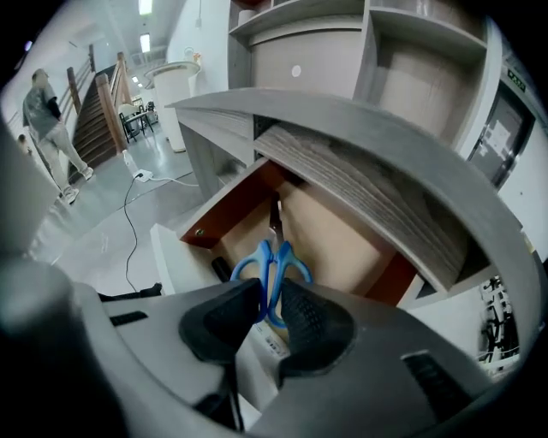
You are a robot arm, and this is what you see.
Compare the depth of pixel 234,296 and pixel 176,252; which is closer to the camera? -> Pixel 234,296.
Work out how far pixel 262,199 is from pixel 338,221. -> Roughly 10.6 centimetres.
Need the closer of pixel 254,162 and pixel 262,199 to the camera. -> Pixel 254,162.
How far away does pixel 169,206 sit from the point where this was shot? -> Roughly 76.1 centimetres.
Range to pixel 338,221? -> Roughly 15.2 centimetres.
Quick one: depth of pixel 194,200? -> Roughly 87.1 centimetres.
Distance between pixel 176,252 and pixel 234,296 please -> Roughly 8.4 centimetres.
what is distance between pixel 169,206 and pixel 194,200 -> Roughly 19.0 centimetres.
